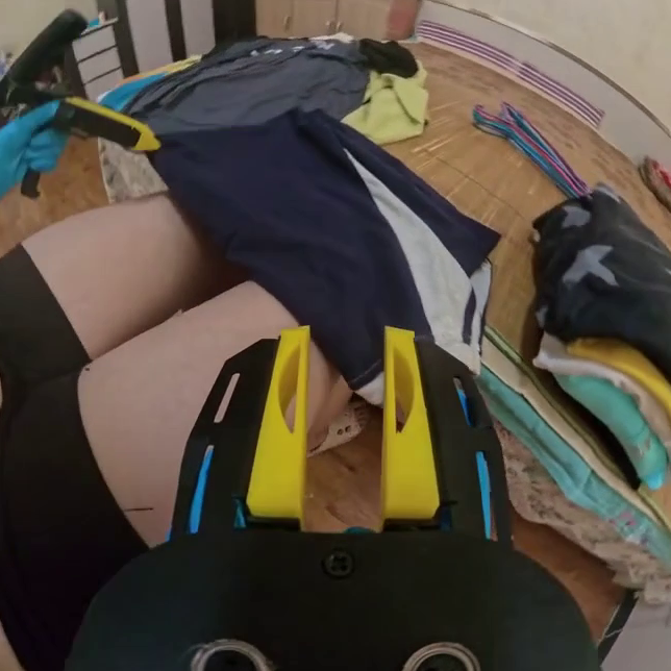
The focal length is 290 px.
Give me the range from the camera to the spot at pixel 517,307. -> 33.3 centimeters.
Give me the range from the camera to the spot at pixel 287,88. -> 45.1 centimeters.
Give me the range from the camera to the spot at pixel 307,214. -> 30.3 centimeters.
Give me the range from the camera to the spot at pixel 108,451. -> 14.2 centimeters.
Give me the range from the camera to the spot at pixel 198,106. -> 41.5 centimeters.
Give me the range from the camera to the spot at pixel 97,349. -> 23.8 centimeters.
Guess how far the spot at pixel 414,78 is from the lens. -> 53.9 centimeters.
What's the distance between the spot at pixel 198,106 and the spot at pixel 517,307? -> 63.7 centimeters.
